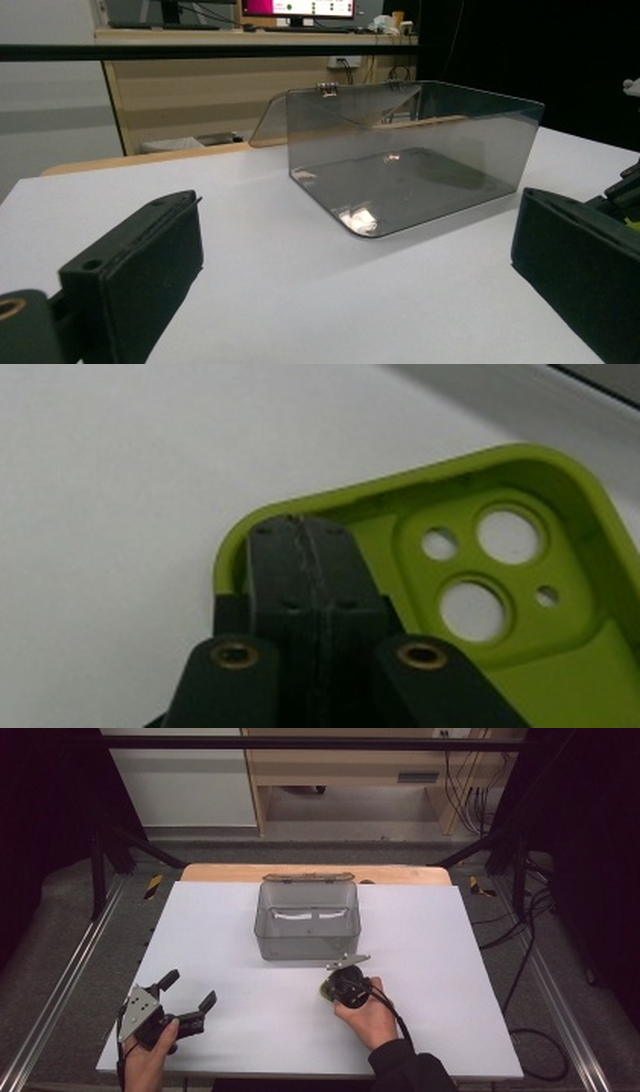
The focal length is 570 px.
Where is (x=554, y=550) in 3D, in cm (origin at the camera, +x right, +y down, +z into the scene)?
(4.9, 0.1, 12.7)

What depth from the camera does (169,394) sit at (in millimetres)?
137

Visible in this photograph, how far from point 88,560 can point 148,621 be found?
2.0 centimetres

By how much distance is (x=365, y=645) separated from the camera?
0.256 ft

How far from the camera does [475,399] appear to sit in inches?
5.47

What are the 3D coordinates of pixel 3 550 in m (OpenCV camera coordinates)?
(-0.072, 0.001, 0.122)

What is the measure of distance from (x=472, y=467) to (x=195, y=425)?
64 millimetres

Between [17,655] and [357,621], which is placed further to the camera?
[17,655]

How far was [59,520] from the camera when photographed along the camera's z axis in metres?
0.12

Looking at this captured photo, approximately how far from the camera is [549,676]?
0.329 feet

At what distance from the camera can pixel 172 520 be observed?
0.412 ft

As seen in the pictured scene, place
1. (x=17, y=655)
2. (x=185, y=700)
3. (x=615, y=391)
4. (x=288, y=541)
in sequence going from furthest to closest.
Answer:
(x=615, y=391) → (x=17, y=655) → (x=288, y=541) → (x=185, y=700)

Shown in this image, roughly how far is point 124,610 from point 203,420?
4.9 centimetres

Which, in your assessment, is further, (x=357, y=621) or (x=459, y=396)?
(x=459, y=396)

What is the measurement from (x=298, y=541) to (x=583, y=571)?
2.61 inches

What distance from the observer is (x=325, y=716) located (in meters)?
0.08

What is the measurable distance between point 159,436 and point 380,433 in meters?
0.05

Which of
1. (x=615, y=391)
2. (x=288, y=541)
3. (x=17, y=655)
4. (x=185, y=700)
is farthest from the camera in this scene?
(x=615, y=391)

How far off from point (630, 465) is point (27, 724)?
139mm

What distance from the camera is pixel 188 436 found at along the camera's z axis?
0.13 m

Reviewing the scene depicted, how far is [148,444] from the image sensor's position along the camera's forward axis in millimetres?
132

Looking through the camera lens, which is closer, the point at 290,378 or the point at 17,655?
the point at 17,655

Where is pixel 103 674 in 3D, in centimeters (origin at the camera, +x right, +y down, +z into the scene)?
(-4.4, 2.6, 11.3)
